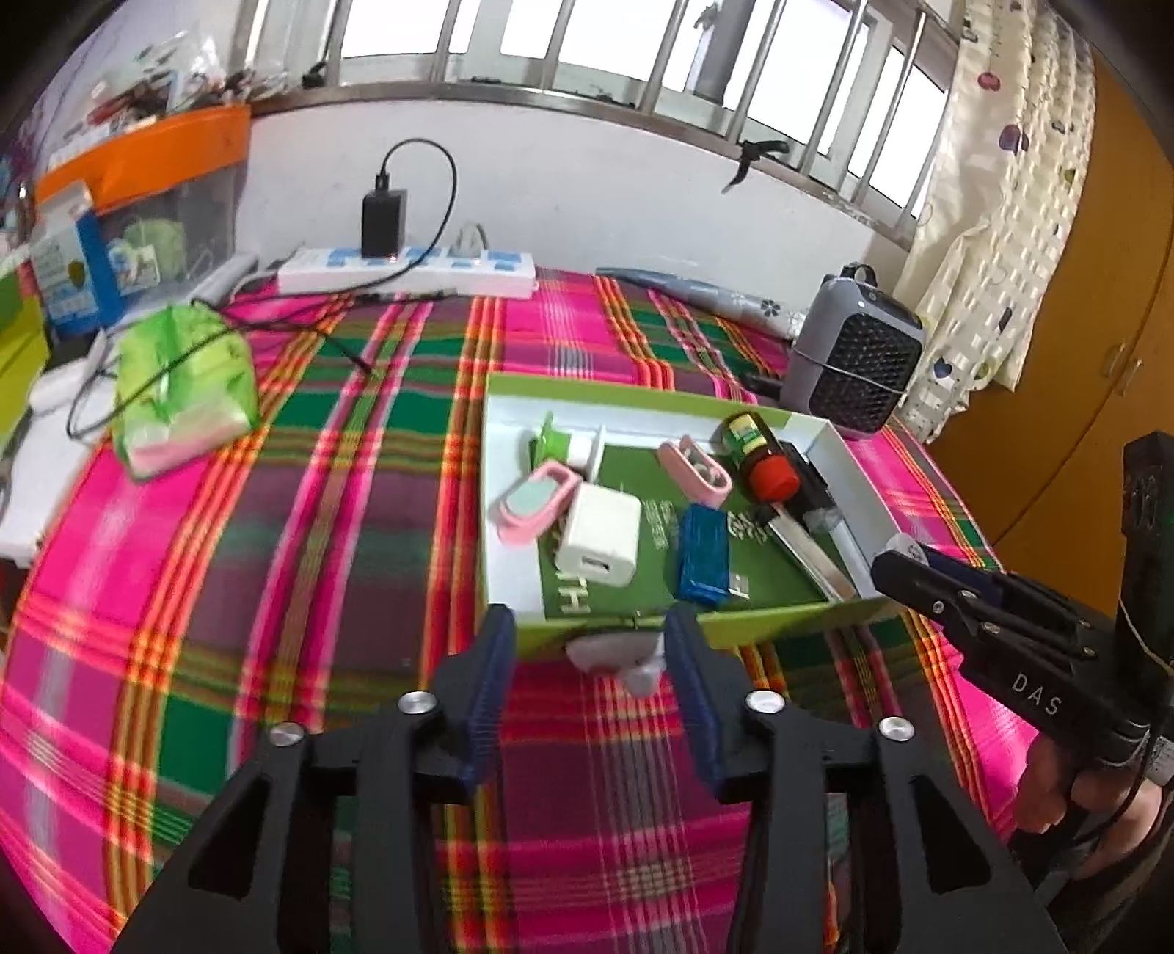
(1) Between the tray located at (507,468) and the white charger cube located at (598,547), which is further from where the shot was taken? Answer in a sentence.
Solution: When the white charger cube located at (598,547) and the tray located at (507,468) are compared by camera distance, the farther is the tray.
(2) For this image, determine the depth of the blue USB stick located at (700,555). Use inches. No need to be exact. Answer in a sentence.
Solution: Along the camera's viewing axis, the blue USB stick located at (700,555) is 8 inches out.
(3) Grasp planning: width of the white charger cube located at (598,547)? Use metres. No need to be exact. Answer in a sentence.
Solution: The white charger cube located at (598,547) has a width of 0.03 metres.
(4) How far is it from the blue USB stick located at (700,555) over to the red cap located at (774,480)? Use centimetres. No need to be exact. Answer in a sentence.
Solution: The straight-line distance between the blue USB stick located at (700,555) and the red cap located at (774,480) is 8 centimetres.
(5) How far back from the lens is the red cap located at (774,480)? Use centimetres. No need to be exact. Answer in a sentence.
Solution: Measured from the camera, the red cap located at (774,480) is 25 centimetres away.
